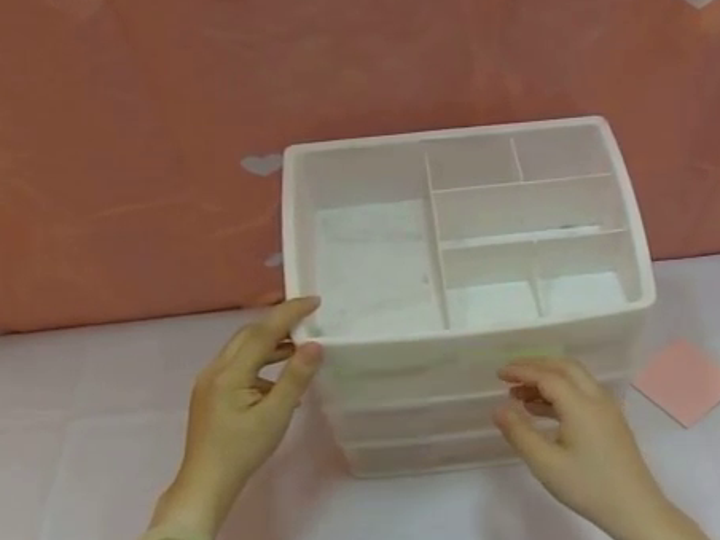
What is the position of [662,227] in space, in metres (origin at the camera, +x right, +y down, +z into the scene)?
(0.292, -0.047, 0.699)

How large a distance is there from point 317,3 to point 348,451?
376 millimetres

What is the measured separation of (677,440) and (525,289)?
24.8cm

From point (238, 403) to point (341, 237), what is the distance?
17.2 cm

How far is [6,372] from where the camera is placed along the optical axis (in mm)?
780

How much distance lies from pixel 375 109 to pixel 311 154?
60 millimetres

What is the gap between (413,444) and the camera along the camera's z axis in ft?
2.036

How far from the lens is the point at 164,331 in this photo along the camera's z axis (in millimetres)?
812

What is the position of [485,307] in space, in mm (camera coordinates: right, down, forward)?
(84, 28, 502)

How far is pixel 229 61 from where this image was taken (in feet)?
1.706

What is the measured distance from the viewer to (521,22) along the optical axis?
49.4 cm

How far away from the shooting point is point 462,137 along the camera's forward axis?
0.538 metres

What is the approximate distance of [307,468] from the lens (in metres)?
0.636

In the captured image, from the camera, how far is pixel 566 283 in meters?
0.510

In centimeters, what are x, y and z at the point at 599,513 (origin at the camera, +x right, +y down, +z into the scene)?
(13.6, 15.5, 40.7)

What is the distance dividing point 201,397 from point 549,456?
218 mm

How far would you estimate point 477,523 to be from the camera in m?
0.597
